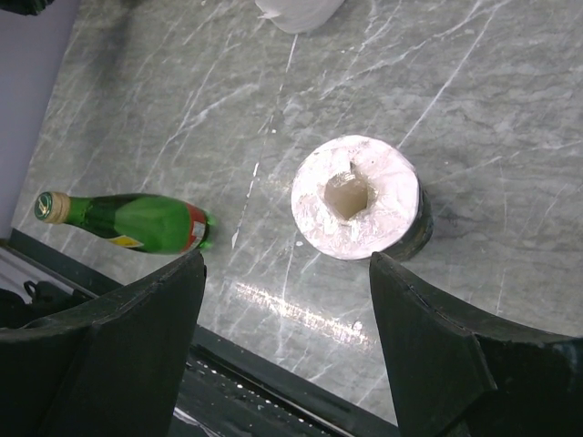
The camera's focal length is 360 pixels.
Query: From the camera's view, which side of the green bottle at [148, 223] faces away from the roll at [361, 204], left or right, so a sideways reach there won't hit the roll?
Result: Left.
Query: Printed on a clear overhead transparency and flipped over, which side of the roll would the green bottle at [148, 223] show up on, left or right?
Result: Right.
